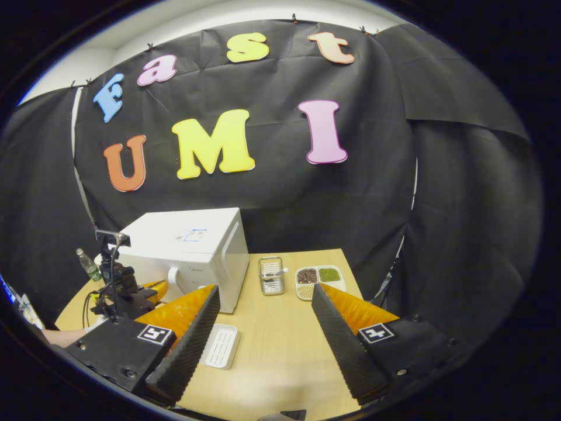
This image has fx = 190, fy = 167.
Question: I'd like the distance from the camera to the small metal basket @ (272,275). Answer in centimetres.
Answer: 56.9 centimetres

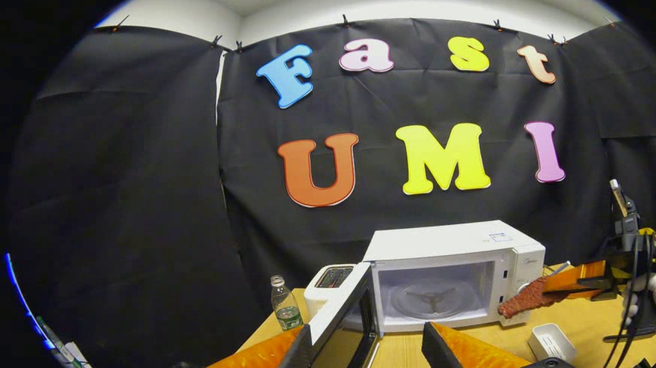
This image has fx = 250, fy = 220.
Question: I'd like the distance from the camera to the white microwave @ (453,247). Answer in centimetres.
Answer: 42.5 centimetres

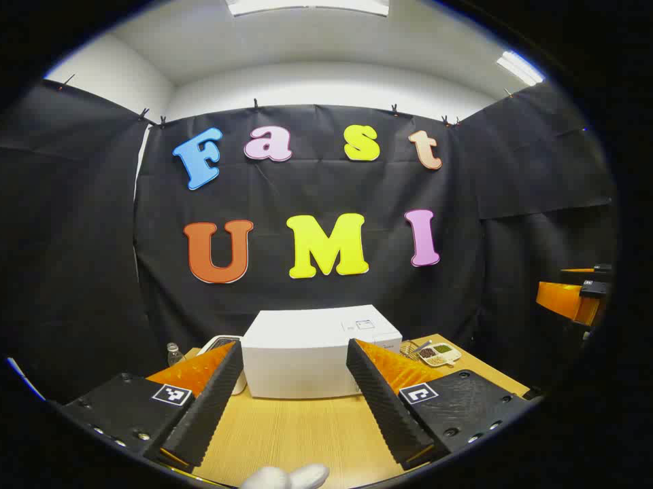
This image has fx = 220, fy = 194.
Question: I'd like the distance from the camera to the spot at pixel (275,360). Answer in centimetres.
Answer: 42.0 centimetres

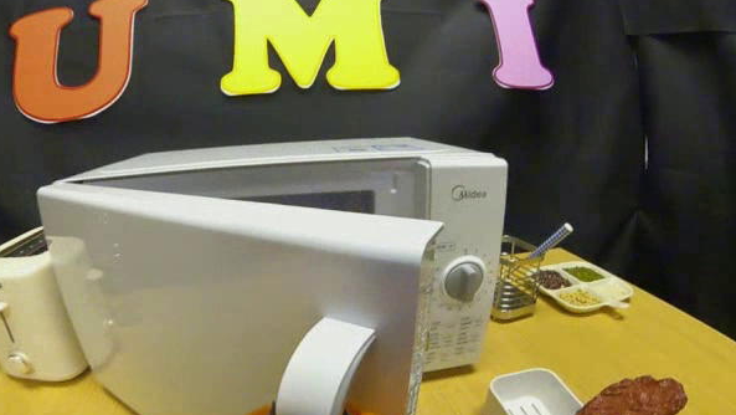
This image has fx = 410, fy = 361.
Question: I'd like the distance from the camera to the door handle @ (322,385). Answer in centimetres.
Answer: 10.9 centimetres

